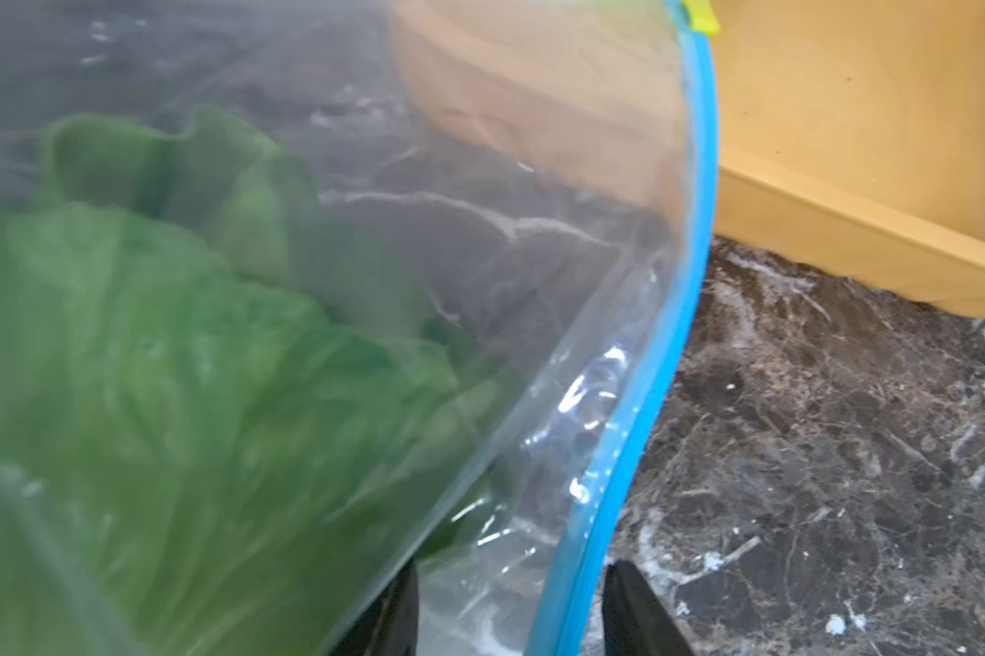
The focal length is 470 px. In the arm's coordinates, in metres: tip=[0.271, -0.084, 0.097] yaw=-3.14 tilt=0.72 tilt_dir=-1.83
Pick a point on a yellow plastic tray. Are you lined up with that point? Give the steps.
Yellow plastic tray: pixel (953, 73)
Going straight down, the gripper lands at: (454, 516)
Gap right in the picture ≈ 0.280 m
Gap up in the picture ≈ 0.219 m
Picture right, in the arm's axes = (cos(yaw), sin(yaw)) = (cos(-3.14), sin(-3.14)) = (-1.000, -0.002)
Picture up, in the arm's axes = (-sin(yaw), cos(yaw)) = (0.002, -1.000)
Move = gap right × picture right + gap up × picture up = 0.280 × (-1.000, -0.002) + 0.219 × (0.002, -1.000) = (-0.280, -0.220) m
New position = tip + move = (0.271, -0.084) + (-0.280, -0.220) = (-0.009, -0.304) m
Length of the move = √((-0.280)² + (-0.220)²) = 0.356 m
Lined up (within 0.02 m)? 0.356 ≥ 0.02, so no
